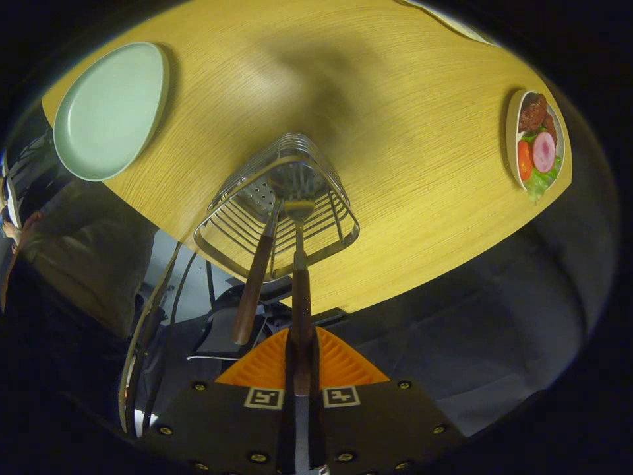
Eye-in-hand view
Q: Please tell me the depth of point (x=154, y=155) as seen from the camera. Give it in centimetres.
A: 17.0 cm
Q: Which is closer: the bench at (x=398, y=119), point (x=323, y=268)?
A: the bench at (x=398, y=119)
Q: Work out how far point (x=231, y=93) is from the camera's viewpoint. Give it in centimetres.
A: 14.0 cm
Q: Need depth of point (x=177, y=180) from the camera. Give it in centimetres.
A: 20.0 cm
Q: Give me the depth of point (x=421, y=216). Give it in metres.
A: 0.255 m
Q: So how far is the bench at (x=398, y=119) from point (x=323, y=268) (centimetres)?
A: 24.6 cm
